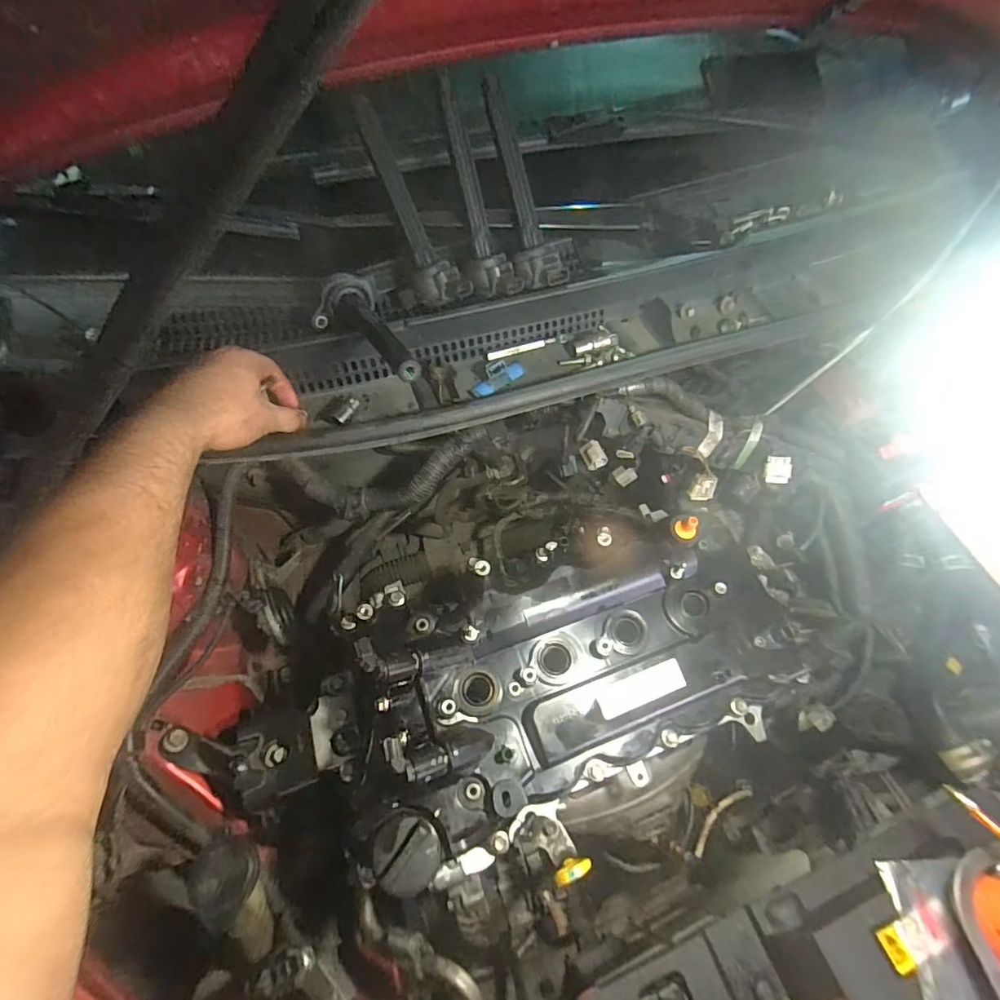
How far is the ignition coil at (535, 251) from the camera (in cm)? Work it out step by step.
Edges: (489, 75), (529, 291)
Real size ~ 20.2 cm
Apparent size = sqrt((529 - 489)**2 + (291 - 75)**2) = 220 px
Focal length ~ 510 px
Distance = focal length * real size / apparent size = 510 * 20.2 / 220 = 46.8 cm
